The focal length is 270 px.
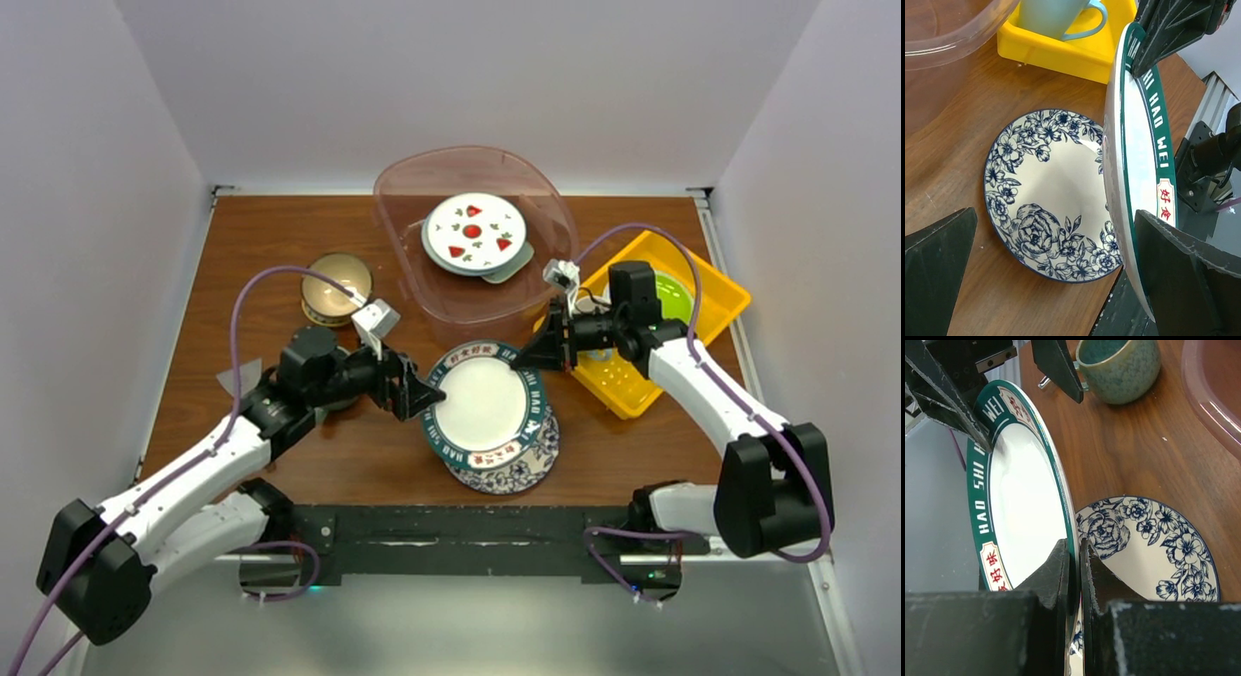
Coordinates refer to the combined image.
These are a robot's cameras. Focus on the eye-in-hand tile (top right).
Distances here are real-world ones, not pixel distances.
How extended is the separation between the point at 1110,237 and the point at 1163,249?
25.2 cm

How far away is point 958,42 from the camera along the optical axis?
16.4cm

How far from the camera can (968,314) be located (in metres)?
0.253

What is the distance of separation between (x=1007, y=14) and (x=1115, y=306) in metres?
0.324

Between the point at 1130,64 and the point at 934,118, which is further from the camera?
the point at 934,118

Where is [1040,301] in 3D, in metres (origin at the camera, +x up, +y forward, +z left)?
(-0.143, 0.289, 0.034)

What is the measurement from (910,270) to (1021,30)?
309 mm

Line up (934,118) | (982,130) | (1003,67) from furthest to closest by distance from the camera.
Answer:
(1003,67)
(982,130)
(934,118)

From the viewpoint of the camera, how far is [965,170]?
0.298 m

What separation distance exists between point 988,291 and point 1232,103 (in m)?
0.673

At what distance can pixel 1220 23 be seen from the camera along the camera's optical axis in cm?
22.4

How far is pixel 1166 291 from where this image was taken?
101mm

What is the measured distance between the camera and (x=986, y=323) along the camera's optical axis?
25.7 cm

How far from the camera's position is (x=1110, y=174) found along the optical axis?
12.2 centimetres

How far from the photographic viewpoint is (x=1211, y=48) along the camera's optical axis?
0.639m

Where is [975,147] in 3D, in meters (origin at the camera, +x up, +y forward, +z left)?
(0.023, 0.313, 0.113)

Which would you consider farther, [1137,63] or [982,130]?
[982,130]
